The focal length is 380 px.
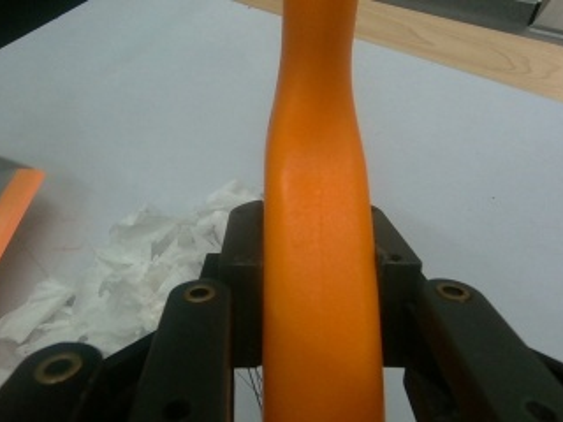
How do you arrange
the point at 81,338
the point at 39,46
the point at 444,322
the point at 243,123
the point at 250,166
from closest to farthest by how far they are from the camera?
the point at 444,322 < the point at 81,338 < the point at 250,166 < the point at 243,123 < the point at 39,46

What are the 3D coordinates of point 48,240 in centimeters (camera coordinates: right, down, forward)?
(-14.9, 1.9, 23.9)

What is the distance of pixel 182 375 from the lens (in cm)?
5.2

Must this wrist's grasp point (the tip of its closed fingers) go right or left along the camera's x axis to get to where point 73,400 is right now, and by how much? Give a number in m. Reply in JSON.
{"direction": "left", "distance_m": 0.033}

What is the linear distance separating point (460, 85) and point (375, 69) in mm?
63

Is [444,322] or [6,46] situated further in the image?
[6,46]

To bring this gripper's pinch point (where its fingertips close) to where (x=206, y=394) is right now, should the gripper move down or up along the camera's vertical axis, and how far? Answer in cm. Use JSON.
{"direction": "down", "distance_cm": 1.7}

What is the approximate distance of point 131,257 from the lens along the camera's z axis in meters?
0.179

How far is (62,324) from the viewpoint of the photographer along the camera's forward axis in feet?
0.601

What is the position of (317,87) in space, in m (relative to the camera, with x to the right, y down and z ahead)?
(0.008, -0.029, 0.091)

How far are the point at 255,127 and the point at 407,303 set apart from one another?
0.221 metres

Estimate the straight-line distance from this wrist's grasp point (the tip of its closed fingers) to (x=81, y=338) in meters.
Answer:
0.131

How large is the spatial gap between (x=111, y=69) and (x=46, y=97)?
0.062m

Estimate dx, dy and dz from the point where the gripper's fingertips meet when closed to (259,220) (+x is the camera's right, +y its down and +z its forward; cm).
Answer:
(-1.1, -0.4, -1.6)

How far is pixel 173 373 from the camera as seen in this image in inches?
2.04

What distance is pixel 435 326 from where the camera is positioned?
0.213ft

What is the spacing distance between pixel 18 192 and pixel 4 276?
53 mm

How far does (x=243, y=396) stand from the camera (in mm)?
173

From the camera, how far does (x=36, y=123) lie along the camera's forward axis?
1.027ft

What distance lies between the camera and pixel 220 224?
0.699 ft

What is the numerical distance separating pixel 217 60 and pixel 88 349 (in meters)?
0.318

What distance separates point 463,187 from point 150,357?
218 mm

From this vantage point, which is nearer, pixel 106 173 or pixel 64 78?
pixel 106 173

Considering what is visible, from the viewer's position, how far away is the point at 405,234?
0.702 feet

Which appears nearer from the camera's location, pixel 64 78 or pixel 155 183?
pixel 155 183

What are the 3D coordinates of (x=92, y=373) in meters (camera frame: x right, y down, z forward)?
(-0.028, 0.024, 0.055)

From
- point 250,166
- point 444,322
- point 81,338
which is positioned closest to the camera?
point 444,322
